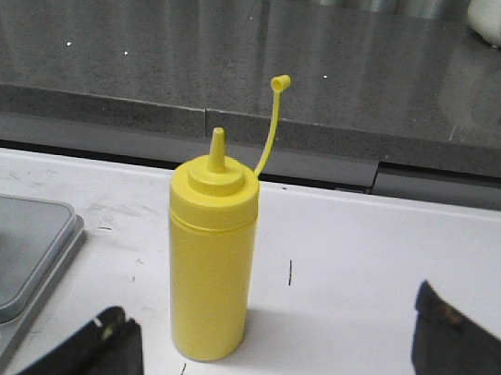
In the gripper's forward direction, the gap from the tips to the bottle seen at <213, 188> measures 17.7 cm.
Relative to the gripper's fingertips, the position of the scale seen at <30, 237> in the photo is higher.
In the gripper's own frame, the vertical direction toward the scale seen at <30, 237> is down.
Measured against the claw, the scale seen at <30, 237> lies left.
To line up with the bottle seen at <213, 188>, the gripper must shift left.
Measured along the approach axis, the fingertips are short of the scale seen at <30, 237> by 29.2 cm.
